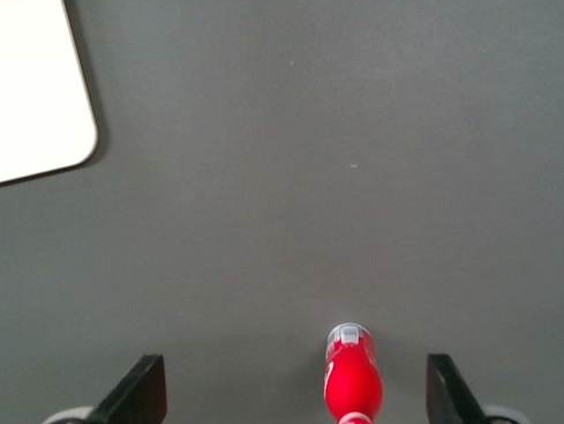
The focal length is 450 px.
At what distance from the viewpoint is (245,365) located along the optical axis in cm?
51.2

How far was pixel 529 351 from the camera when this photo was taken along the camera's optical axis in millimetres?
479

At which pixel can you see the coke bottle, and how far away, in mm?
(351, 391), 363 mm

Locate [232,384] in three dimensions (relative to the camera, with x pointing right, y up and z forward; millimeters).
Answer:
(-56, -197, 516)

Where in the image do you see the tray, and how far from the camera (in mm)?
(8, 72), 503 mm

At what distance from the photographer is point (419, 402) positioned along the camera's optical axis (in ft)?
1.632

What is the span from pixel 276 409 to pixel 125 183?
308 mm

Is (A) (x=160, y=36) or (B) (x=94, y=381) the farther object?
(B) (x=94, y=381)

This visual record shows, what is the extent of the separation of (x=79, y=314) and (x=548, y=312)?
0.531 metres

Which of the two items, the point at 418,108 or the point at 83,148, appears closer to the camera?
the point at 418,108

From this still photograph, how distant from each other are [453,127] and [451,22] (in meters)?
0.110

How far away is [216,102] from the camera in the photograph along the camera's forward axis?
1.594ft

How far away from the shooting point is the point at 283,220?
0.491 meters

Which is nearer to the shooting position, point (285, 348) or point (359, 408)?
point (359, 408)

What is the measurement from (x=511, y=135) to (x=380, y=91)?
0.150m

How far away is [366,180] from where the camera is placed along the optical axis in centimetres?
47.8

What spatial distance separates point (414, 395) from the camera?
1.631 feet

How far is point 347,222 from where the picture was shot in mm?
485

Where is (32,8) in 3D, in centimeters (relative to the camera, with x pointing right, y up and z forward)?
(-26.6, 21.8, 49.4)
